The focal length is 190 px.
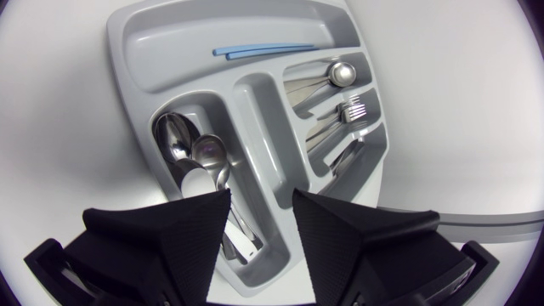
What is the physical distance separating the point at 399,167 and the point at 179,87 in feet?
2.324

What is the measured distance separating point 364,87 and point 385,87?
1.015 ft

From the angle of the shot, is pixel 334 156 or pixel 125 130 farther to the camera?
pixel 334 156

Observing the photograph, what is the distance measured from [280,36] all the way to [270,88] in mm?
117

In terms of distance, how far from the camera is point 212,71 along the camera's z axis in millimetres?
172

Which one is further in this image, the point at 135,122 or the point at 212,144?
the point at 212,144

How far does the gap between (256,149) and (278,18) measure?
0.610ft

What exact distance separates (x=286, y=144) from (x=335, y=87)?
0.176 metres

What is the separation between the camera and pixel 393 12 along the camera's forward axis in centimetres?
34.5

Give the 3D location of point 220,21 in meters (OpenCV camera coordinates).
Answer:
(-0.047, -0.131, 0.175)

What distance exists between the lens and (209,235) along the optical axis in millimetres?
90

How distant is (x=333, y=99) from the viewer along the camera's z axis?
259 millimetres

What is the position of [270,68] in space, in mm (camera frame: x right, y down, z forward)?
(6, -65, 160)

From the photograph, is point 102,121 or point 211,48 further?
point 211,48

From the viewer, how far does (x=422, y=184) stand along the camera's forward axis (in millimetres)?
505

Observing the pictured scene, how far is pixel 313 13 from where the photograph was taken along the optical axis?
0.814ft

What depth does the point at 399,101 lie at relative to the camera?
47.4 cm

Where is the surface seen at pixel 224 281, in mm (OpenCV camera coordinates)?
(-43, 152, 170)

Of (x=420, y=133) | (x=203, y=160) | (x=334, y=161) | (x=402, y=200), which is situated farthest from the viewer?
(x=402, y=200)

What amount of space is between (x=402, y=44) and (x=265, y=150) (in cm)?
50.6

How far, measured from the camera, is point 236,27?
0.190 m

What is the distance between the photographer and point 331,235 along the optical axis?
0.229ft

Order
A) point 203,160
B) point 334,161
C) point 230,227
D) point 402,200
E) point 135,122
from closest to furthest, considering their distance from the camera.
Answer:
point 135,122
point 203,160
point 230,227
point 334,161
point 402,200
